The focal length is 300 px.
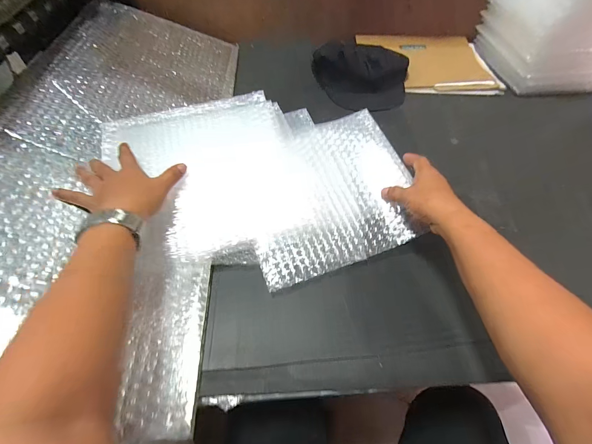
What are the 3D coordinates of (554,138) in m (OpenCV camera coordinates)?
(0.575, -0.185, 0.658)

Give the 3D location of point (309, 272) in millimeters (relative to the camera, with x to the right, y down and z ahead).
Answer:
(18, 68, 394)

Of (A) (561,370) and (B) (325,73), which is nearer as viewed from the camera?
(A) (561,370)

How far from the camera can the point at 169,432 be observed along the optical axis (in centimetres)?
29.5

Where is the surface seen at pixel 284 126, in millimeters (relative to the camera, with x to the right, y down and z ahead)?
(-19, -155, 478)

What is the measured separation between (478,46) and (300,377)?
0.882 metres

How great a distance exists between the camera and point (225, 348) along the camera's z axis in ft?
1.161

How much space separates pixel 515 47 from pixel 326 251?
63.4 cm

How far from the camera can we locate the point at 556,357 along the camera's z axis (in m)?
0.242

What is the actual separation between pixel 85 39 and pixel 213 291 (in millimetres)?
538

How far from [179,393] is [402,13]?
2.990ft

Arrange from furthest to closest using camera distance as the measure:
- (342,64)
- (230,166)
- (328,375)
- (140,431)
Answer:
(342,64)
(230,166)
(328,375)
(140,431)

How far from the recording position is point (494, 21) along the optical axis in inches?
26.84

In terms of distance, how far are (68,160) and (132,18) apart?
0.436 m

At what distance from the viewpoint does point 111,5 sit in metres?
0.658

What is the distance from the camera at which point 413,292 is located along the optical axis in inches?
15.51

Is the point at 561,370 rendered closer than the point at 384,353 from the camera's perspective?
Yes

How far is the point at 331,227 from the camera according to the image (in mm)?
425

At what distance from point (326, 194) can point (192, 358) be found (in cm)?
27.7

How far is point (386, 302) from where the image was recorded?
0.388 m

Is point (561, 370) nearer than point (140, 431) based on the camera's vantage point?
Yes

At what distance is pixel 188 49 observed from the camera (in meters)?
0.663

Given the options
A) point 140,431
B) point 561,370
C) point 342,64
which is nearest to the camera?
point 561,370
